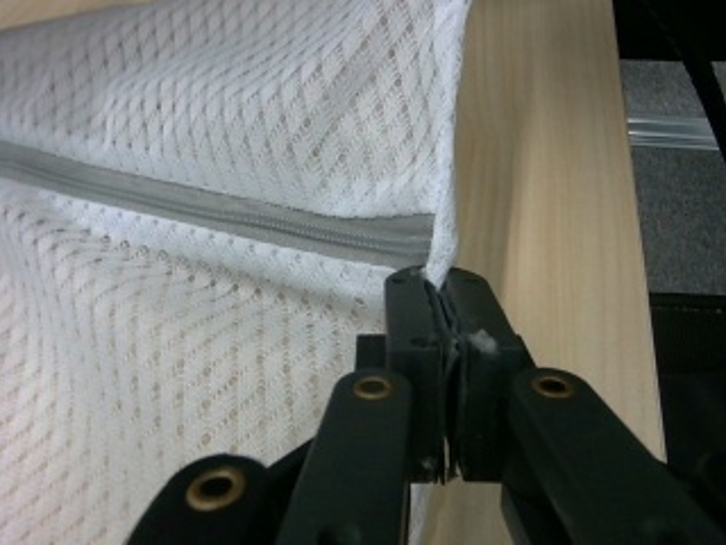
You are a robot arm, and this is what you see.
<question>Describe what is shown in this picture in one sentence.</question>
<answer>A black robotic gripper is pinching the edge of a white mesh bag with a grey zipper, which lies on a light wooden table.</answer>
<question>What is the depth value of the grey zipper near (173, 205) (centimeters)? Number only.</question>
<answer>17.7</answer>
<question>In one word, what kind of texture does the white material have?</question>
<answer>Mesh</answer>
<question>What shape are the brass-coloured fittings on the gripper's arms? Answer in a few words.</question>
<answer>Round, like small rings</answer>
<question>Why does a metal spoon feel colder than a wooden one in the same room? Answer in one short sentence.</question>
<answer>Metal conducts heat away from your hand faster than wood does.</answer>
